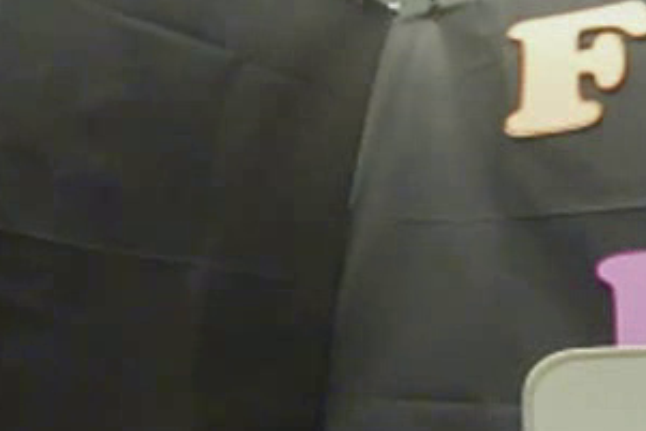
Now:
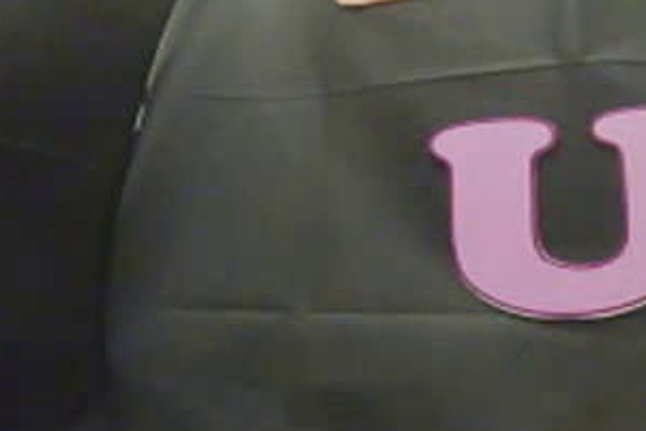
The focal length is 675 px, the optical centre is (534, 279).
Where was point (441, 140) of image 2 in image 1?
[605, 266]
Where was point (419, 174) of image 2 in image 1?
[588, 295]
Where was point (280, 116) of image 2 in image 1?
[467, 239]
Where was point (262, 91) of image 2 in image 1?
[449, 215]
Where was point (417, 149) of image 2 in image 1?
[585, 273]
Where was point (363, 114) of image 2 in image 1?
[538, 240]
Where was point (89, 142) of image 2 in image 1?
[299, 259]
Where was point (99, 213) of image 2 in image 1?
[312, 318]
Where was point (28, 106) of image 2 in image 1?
[246, 231]
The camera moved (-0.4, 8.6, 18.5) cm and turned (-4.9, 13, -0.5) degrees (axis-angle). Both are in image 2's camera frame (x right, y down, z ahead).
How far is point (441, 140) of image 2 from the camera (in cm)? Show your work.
In image 1: (605, 266)
Lens distortion: too large to triangulate
Estimated depth ≈ 84.6 cm
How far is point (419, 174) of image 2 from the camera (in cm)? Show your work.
In image 1: (588, 295)
Lens distortion: too large to triangulate
Estimated depth ≈ 84.3 cm
